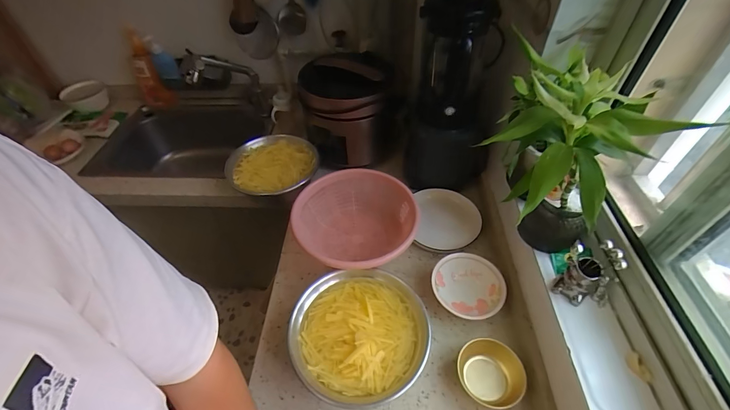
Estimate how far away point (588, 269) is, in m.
0.53
